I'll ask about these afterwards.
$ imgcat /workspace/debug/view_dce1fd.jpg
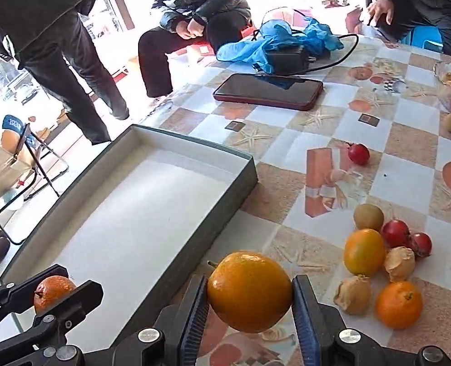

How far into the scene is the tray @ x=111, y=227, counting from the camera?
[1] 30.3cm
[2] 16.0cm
1
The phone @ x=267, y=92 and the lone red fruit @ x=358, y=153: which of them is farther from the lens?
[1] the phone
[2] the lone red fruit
1
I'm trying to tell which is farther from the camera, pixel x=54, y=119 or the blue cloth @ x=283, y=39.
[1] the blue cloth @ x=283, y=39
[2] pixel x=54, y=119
2
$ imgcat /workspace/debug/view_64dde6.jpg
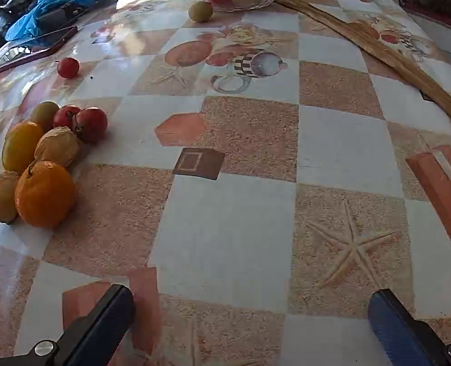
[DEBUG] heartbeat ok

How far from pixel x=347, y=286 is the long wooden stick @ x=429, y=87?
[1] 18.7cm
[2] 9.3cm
1
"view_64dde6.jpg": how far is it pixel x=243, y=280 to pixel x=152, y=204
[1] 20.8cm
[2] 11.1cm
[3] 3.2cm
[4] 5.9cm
4
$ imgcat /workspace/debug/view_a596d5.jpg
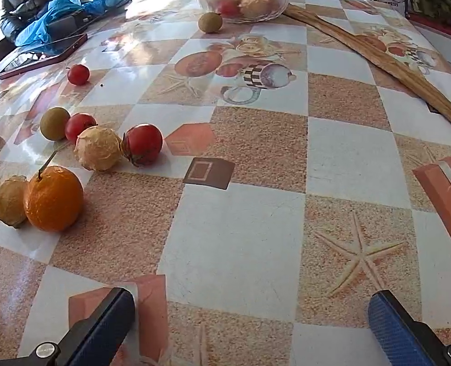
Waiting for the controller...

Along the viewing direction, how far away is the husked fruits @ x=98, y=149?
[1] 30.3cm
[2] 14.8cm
2
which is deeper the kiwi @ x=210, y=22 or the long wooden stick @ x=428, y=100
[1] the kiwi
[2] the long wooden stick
1
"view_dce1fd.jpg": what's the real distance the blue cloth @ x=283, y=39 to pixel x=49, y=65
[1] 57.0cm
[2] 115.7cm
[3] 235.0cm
2
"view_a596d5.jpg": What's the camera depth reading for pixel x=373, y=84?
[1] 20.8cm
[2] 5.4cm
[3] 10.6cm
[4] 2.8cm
1
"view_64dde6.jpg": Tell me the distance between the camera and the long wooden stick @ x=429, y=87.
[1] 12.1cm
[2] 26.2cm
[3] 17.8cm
3
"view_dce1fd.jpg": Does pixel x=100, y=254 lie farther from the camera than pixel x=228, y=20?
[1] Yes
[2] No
2
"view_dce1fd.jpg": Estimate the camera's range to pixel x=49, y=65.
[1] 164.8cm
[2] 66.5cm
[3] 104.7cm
3
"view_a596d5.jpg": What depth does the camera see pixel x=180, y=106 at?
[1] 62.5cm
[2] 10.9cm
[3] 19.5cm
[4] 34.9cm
3
